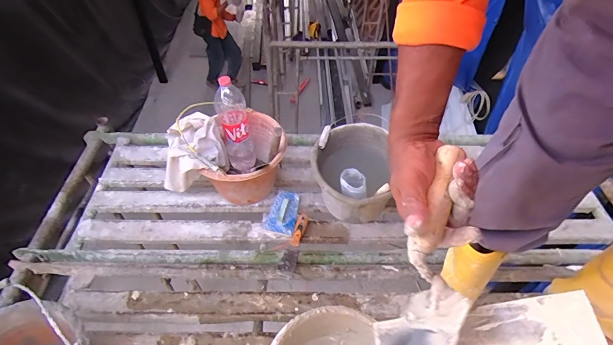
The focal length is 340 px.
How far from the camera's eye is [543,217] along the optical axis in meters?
0.538

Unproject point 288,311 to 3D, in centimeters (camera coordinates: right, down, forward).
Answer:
(-4.6, 35.2, 86.2)

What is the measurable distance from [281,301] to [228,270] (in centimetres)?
17.6

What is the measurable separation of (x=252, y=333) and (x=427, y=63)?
73.6 cm

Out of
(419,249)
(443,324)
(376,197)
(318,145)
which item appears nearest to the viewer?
(443,324)

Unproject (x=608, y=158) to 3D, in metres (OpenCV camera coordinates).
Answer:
(0.393, -0.018, 0.444)

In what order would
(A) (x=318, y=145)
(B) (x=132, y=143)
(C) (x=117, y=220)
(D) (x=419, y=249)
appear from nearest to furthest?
(D) (x=419, y=249), (A) (x=318, y=145), (C) (x=117, y=220), (B) (x=132, y=143)

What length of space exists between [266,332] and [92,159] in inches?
37.08

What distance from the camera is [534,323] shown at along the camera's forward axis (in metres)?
0.286

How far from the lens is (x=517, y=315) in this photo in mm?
298

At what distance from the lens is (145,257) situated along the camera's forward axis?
0.970 meters

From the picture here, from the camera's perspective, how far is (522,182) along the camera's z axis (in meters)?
0.505

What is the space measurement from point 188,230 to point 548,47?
3.123 feet

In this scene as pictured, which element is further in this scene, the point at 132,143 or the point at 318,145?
the point at 132,143

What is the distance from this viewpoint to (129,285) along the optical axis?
0.917m

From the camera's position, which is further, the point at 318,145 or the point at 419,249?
the point at 318,145

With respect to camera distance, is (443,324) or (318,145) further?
(318,145)

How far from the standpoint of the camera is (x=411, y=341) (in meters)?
0.334

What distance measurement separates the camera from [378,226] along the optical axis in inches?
40.06

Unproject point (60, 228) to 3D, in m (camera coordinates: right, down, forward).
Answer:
(-0.786, 0.179, 1.091)

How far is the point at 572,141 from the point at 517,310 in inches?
10.79

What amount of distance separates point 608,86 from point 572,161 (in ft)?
0.333

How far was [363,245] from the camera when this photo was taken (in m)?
0.987
